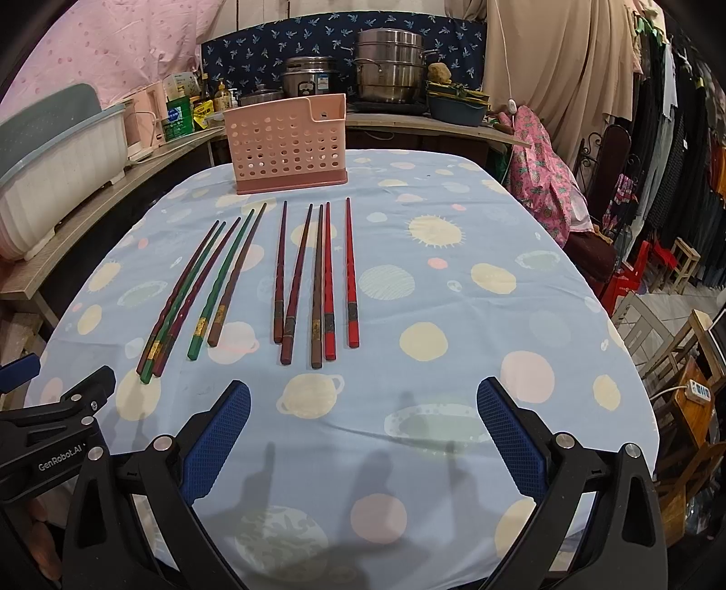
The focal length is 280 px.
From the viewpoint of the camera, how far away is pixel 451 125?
0.800m

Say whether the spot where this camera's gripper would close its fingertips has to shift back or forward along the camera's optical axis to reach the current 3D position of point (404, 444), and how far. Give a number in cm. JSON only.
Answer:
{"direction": "forward", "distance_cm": 2.0}

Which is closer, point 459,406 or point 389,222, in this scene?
point 459,406

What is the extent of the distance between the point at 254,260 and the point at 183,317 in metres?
0.094

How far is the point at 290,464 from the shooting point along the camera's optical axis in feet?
0.457

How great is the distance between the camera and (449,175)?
17.89 inches

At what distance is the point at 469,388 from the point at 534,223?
0.297 meters

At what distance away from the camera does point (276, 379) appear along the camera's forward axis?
7.09 inches

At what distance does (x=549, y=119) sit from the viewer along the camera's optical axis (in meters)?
0.955

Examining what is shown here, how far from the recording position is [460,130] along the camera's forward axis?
29.44 inches

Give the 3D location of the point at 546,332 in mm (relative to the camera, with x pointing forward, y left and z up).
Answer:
(204, -156, -24)

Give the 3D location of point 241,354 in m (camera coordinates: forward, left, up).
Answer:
(0.193, 0.092, -0.037)

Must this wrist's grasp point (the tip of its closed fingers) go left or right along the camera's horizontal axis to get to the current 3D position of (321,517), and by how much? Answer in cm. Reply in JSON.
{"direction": "left", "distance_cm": 2.4}

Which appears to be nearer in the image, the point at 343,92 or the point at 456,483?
the point at 456,483

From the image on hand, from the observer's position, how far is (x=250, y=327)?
212 mm

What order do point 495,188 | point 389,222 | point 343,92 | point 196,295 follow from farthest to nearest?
point 343,92, point 495,188, point 389,222, point 196,295

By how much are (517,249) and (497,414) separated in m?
0.256

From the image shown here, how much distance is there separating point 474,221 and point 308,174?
255mm

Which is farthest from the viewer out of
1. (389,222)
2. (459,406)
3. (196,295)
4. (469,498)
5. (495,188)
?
(495,188)

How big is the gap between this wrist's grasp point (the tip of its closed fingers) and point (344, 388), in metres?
0.052

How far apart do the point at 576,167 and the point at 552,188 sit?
49.5 centimetres

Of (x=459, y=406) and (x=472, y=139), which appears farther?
(x=472, y=139)

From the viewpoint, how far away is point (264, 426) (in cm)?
15.6

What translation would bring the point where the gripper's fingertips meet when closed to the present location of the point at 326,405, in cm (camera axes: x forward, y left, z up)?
(3.9, 2.5, -2.6)

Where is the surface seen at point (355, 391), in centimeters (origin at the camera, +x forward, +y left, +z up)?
(17.5, 0.6, -5.5)

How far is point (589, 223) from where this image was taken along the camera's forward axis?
856mm

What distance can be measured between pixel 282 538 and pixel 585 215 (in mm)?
1311
